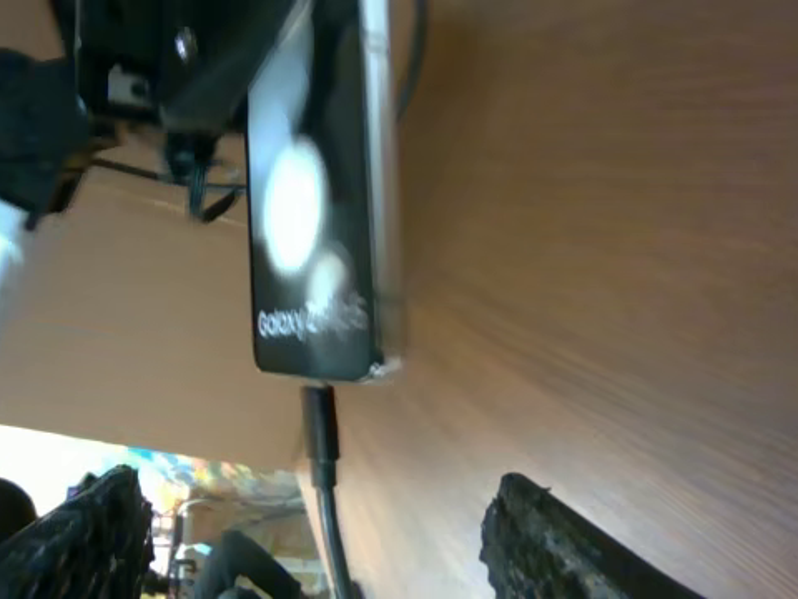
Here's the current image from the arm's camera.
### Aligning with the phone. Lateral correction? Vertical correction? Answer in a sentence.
That's 0.1 centimetres left and 4.6 centimetres up.

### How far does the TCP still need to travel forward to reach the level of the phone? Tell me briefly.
6.1 centimetres more.

